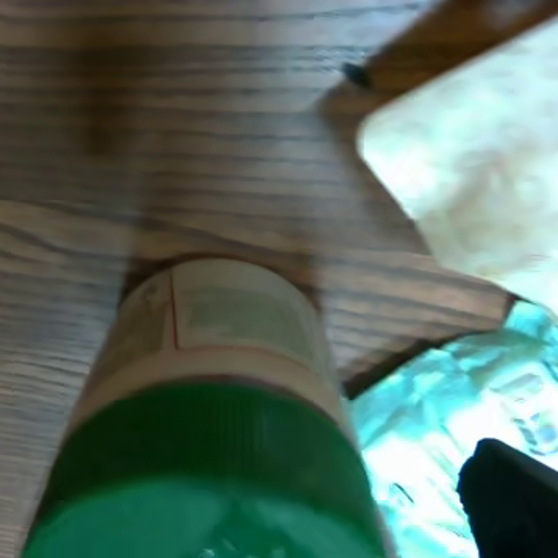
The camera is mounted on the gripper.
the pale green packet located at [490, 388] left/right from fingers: 7.7 cm to the right.
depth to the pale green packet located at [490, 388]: 14.1 cm.
